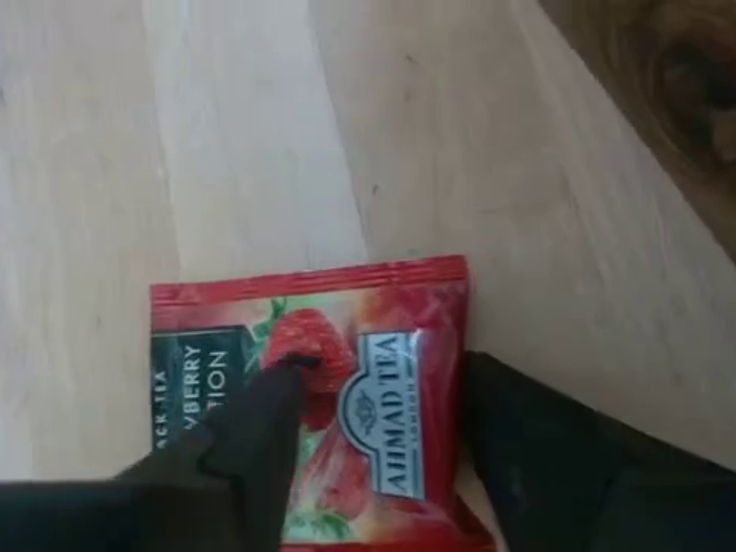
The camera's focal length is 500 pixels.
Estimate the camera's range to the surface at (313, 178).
approximately 3.7 inches
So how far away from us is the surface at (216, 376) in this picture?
approximately 3.5 inches
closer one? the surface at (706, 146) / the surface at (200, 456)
the surface at (200, 456)
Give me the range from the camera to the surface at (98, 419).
approximately 3.7 inches
